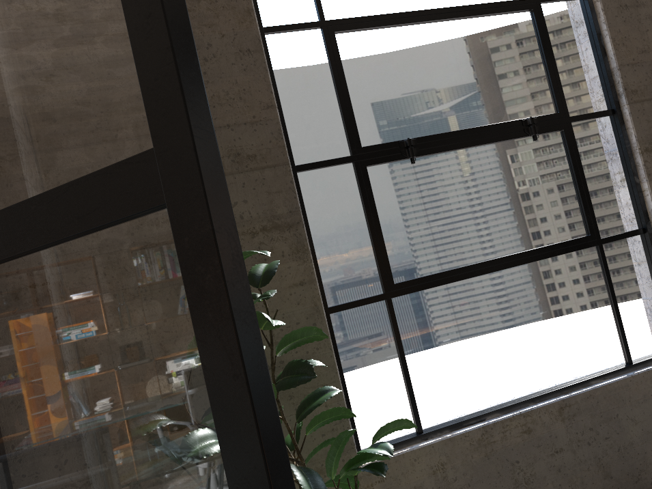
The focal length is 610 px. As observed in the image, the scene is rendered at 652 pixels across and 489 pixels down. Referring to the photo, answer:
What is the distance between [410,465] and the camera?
254 cm

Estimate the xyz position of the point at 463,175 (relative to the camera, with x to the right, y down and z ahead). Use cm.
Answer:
(65, -32, 284)

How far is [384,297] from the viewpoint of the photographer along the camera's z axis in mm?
2656

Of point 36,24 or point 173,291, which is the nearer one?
point 173,291

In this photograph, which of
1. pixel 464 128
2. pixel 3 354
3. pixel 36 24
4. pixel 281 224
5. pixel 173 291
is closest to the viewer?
pixel 173 291

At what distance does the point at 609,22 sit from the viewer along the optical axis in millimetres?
3080

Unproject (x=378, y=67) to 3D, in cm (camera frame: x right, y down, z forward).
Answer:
(24, -81, 277)

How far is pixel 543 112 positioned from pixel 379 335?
139 centimetres

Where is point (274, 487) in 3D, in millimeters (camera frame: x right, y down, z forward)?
(-41, 196, 488)

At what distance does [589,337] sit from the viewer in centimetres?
294

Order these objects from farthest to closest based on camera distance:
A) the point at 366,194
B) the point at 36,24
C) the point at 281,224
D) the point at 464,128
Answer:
the point at 464,128
the point at 366,194
the point at 281,224
the point at 36,24

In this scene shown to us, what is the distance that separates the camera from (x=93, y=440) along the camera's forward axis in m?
0.59

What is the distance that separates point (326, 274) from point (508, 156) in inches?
42.6

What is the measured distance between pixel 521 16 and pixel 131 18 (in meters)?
2.91

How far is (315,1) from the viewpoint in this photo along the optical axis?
2720 millimetres

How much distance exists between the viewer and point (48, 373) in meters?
0.62

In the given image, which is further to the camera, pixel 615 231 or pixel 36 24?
pixel 615 231

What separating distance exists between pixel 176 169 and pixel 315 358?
6.70 ft

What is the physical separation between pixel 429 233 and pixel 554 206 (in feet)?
2.25

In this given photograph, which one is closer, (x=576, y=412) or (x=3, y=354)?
(x=3, y=354)

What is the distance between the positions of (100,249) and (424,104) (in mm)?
2439

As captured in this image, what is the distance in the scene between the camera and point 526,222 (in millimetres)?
2908

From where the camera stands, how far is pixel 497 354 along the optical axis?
9.16 ft
